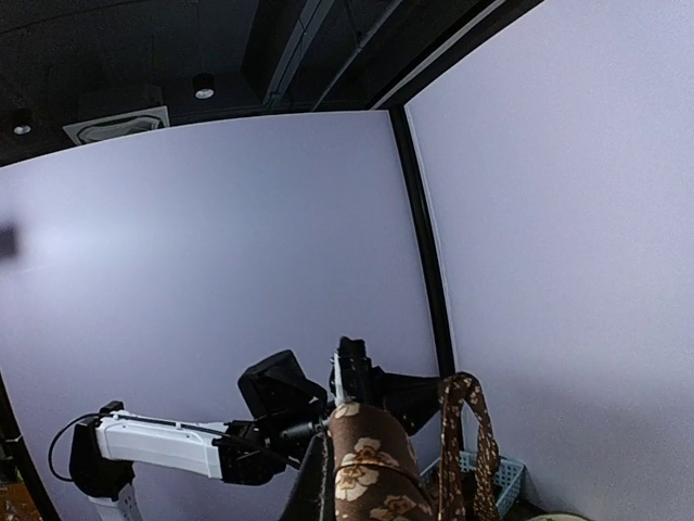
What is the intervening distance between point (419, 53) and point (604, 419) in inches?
127.03

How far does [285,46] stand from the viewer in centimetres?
273.5

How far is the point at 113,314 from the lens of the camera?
0.627 m

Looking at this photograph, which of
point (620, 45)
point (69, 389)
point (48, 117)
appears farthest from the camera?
point (48, 117)

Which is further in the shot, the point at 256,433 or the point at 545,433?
the point at 545,433

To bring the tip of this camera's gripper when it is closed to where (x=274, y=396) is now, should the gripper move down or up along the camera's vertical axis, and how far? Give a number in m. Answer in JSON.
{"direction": "down", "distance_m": 0.092}

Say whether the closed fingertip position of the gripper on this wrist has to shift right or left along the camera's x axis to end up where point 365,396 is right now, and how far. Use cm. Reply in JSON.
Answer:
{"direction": "right", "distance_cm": 2.6}

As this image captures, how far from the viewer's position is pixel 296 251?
763 millimetres

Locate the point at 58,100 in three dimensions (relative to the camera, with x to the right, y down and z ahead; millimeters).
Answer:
(-2520, -1451, 2481)

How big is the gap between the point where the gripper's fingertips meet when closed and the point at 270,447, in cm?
32.7

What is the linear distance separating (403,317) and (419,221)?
0.743 feet

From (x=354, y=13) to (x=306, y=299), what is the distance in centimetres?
290.0

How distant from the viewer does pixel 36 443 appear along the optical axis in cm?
54.1

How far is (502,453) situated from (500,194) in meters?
0.575

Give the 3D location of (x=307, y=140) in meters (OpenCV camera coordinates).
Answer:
(-0.064, -0.262, 0.779)

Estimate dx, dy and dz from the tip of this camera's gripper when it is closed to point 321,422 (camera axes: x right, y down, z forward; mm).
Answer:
(-17, 119, 275)

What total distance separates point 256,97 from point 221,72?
451 mm

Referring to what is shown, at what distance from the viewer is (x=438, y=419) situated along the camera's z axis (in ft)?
2.867

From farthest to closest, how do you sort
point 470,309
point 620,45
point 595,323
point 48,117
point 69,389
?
point 48,117 → point 470,309 → point 69,389 → point 595,323 → point 620,45

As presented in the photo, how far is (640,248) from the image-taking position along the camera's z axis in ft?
1.279

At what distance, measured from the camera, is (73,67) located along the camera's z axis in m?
2.351

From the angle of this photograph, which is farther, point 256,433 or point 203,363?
point 203,363

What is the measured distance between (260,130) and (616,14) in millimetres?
684

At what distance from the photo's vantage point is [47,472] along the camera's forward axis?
0.541 meters

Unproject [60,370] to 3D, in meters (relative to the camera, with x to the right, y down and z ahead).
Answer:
(-0.554, 0.219, 0.579)

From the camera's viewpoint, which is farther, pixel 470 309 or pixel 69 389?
pixel 470 309

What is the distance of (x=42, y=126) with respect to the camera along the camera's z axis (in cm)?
243.3
